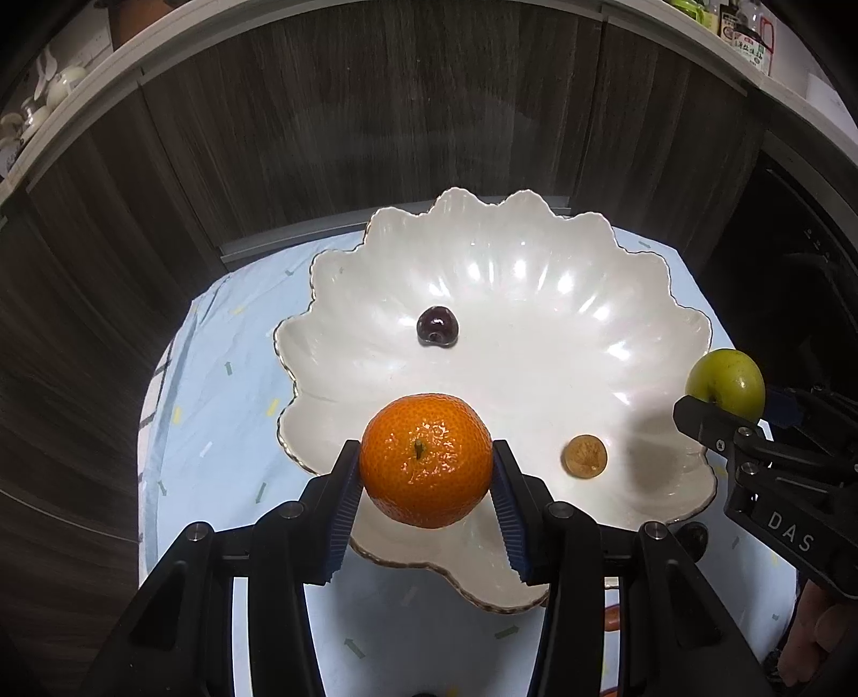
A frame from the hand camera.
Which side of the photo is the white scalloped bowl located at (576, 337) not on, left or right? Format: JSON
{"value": "left"}
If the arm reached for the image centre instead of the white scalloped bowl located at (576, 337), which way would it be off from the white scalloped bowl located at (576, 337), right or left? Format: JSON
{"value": "left"}
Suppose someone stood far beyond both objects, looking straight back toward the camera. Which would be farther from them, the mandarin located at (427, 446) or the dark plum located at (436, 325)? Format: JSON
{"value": "the mandarin"}
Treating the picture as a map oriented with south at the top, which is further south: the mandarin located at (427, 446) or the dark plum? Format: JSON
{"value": "the dark plum"}
